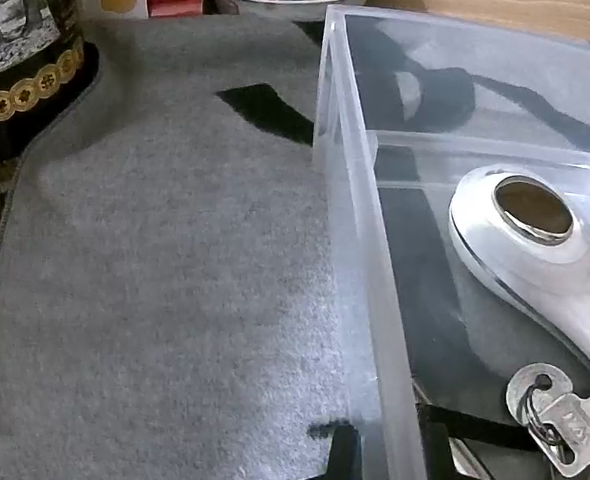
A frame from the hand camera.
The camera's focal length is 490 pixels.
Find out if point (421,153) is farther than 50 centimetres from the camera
Nope.

